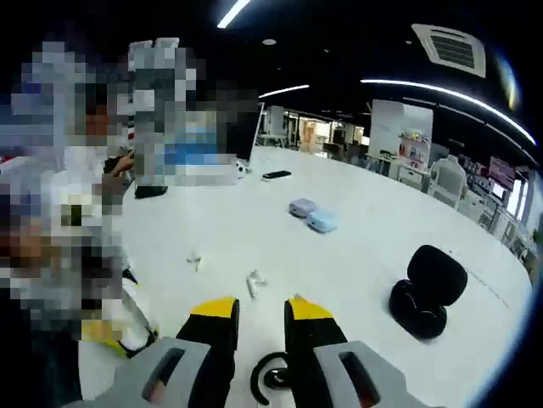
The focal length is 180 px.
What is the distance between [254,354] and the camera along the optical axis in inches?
4.50

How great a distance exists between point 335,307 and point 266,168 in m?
0.623

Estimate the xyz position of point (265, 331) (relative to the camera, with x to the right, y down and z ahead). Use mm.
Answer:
(1, 103, 135)

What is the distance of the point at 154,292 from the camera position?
15.8cm

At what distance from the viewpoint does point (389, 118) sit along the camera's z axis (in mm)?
3202

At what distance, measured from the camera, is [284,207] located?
372 millimetres

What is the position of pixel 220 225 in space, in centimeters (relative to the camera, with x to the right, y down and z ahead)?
(-7.5, 1.8, 29.5)

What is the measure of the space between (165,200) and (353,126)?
18.845 feet

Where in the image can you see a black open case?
[427,293]

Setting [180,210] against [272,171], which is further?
[272,171]

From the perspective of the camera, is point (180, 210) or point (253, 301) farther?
point (180, 210)

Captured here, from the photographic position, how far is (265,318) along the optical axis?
0.148 m

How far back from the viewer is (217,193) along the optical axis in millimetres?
435

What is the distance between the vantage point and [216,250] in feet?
0.778

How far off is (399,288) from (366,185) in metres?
0.541

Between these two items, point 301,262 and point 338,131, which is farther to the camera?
point 338,131

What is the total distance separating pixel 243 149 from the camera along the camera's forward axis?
0.631m

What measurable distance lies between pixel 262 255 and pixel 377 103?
5.229m
